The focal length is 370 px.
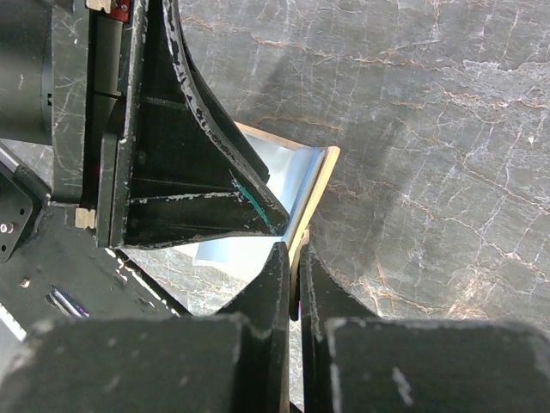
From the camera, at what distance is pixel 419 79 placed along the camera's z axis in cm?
22.9

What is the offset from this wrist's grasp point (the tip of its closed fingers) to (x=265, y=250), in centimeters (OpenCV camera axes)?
(-1.5, 1.4, 11.1)

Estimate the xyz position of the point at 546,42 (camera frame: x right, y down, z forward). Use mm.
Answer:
(157, -94, 202)

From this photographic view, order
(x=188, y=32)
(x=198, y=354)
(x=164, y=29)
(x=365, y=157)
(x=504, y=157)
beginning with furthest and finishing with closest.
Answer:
(x=188, y=32)
(x=365, y=157)
(x=504, y=157)
(x=164, y=29)
(x=198, y=354)

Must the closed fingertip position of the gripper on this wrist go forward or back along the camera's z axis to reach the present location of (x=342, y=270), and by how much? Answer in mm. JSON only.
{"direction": "forward", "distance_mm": 93}

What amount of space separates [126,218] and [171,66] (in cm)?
6.2

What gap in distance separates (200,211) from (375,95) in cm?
14.4

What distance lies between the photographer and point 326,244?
0.25 metres

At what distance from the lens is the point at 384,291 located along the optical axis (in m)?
0.23

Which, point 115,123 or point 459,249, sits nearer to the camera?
point 115,123

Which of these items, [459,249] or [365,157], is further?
[365,157]

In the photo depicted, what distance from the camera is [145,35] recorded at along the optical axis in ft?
0.39

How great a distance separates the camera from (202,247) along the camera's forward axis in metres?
0.28

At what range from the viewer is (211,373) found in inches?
1.24

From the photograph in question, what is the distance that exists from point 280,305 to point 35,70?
0.381 ft

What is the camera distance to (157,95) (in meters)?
0.13

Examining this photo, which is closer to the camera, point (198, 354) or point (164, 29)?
point (198, 354)

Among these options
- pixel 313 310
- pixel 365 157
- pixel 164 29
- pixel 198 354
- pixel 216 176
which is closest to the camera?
pixel 198 354

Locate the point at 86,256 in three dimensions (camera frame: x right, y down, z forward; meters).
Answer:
(-0.161, 0.043, 0.330)

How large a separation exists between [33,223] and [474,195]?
1.204 ft

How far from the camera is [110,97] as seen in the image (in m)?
0.14

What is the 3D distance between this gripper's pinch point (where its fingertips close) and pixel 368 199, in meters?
0.10

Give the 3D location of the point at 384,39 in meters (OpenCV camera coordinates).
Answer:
(0.072, -0.110, 0.239)

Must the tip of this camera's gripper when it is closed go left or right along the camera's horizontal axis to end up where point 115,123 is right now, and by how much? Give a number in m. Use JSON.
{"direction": "left", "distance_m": 0.064}

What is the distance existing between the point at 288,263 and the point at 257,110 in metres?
0.18

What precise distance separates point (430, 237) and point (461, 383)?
208 millimetres

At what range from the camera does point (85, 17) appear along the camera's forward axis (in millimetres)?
116
